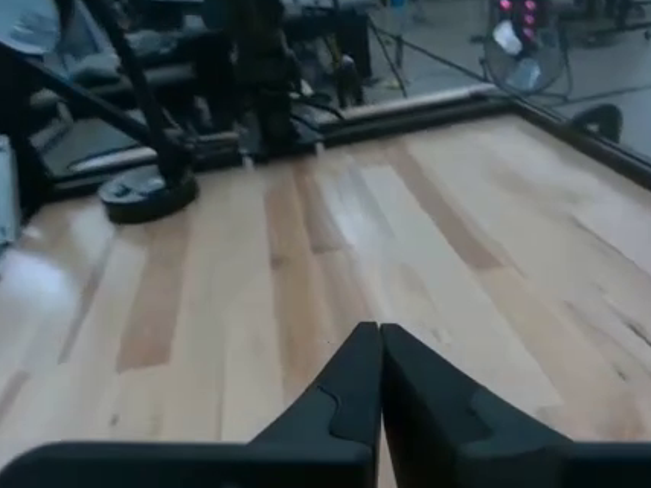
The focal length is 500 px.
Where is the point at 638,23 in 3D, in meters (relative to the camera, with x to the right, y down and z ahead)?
(2.649, -1.865, 4.170)

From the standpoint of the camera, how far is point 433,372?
7.9 cm

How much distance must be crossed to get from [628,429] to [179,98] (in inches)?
43.12

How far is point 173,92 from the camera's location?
1135 mm

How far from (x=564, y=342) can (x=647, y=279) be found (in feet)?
0.354

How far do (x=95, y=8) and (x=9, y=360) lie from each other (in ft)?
1.296

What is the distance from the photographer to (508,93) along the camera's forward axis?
79.0 centimetres

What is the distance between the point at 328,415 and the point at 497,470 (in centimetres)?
2.4

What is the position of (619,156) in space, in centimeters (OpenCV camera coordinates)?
(33.5, -10.0, 55.9)

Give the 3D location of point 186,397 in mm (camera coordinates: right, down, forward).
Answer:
(-100, 111, 356)

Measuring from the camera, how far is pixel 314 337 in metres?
0.392

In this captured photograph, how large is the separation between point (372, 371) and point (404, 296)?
0.349 m

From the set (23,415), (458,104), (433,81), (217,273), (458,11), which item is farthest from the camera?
(458,11)

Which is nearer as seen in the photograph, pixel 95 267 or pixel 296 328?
pixel 296 328

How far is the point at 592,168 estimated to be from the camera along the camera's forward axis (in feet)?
1.876

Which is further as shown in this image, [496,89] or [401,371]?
[496,89]

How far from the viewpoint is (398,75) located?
391.1 cm

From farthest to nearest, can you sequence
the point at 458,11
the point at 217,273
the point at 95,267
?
the point at 458,11 > the point at 95,267 > the point at 217,273

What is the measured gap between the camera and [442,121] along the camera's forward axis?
765 millimetres

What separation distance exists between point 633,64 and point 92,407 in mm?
4258

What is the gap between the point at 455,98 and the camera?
2.672 feet

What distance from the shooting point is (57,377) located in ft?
1.294

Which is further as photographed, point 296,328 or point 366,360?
point 296,328
